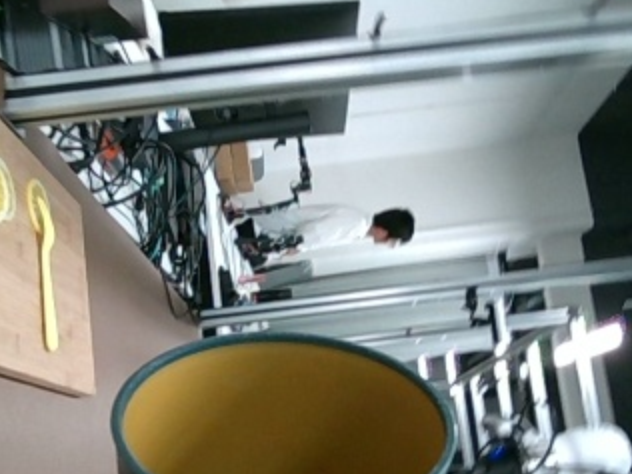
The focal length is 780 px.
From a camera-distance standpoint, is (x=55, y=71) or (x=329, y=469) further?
(x=55, y=71)

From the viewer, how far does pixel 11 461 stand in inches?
26.36

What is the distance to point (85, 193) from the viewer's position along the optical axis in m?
1.035

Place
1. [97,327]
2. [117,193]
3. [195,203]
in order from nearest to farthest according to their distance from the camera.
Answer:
[97,327]
[117,193]
[195,203]

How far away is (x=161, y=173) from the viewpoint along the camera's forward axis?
1466 millimetres

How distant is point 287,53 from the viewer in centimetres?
77.5

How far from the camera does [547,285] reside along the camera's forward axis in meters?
1.875

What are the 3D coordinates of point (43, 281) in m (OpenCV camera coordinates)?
(-0.271, 0.044, 0.770)

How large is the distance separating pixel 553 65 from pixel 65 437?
0.643 meters

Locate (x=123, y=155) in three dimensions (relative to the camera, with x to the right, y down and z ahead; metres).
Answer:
(-0.297, -0.124, 1.218)

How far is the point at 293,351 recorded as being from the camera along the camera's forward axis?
0.665 feet

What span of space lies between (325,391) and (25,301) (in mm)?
584

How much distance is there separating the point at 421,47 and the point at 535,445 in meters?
0.740

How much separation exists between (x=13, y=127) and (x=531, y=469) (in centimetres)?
91.4

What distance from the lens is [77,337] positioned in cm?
86.0

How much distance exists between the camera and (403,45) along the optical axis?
77.5cm

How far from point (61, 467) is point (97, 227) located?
1.254ft

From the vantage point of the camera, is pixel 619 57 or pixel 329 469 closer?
pixel 329 469

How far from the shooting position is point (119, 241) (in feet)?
3.902

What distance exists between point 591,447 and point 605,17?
0.719m

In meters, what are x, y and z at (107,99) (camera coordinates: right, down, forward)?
(-0.202, -0.131, 0.768)

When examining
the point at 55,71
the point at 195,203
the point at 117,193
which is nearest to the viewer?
the point at 55,71

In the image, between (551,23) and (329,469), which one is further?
(551,23)
